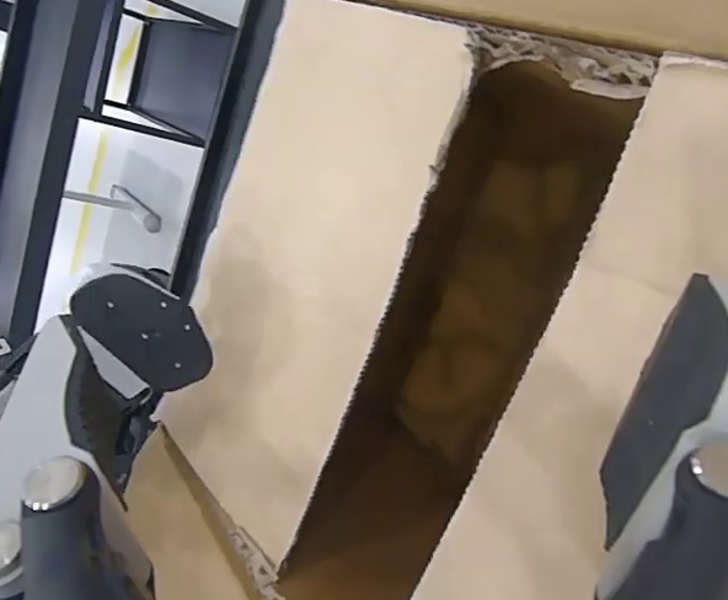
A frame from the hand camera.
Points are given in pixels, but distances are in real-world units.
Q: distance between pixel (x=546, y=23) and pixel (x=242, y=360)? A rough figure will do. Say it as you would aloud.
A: nineteen centimetres
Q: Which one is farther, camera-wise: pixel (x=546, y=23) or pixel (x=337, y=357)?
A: pixel (x=337, y=357)
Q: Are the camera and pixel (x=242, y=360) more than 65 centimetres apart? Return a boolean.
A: false
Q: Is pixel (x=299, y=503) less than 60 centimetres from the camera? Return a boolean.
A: true
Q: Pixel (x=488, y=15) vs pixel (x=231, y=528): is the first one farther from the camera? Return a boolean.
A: false
